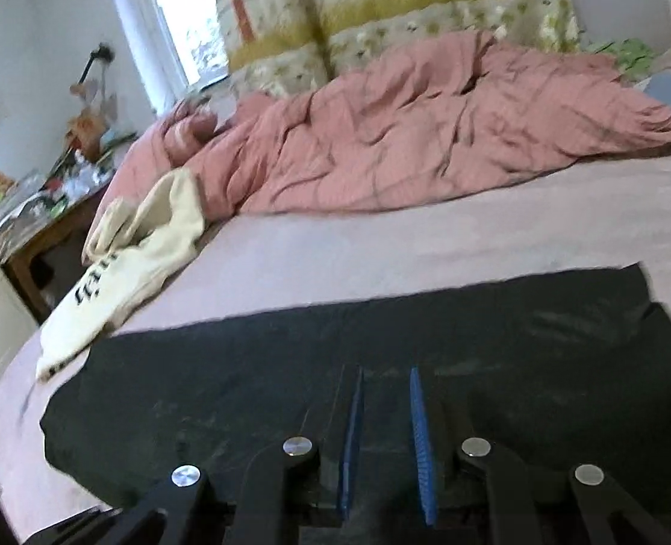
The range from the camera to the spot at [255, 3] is 983 millimeters.
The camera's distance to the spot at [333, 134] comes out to 701 millimeters.
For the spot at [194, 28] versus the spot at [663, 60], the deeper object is the spot at [194, 28].
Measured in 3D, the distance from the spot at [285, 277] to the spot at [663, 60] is 997 millimeters.
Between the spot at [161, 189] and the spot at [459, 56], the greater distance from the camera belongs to the spot at [161, 189].
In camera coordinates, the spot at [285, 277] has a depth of 490 millimeters.
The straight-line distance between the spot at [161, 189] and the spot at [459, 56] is 664 millimeters.
